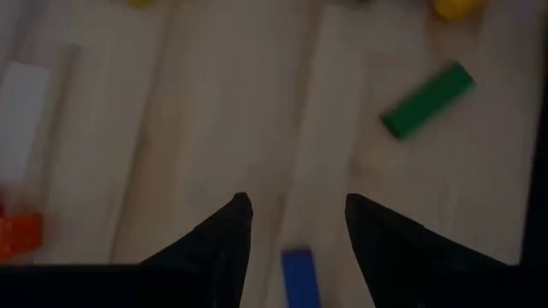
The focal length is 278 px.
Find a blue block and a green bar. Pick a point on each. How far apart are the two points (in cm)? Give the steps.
Blue block: pixel (300, 278), depth ≈ 21.2 cm
Green bar: pixel (427, 99), depth ≈ 22.2 cm
Gap in the image plane ≈ 17.4 cm
Depth gap = 22.2 - 21.2 = 1.0 cm
Distance = √(gap in the image plane² + depth gap²) = √(17.4² + 1.0²) = 17.4 cm
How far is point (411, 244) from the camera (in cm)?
6.4
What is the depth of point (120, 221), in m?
0.237
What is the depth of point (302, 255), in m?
0.217
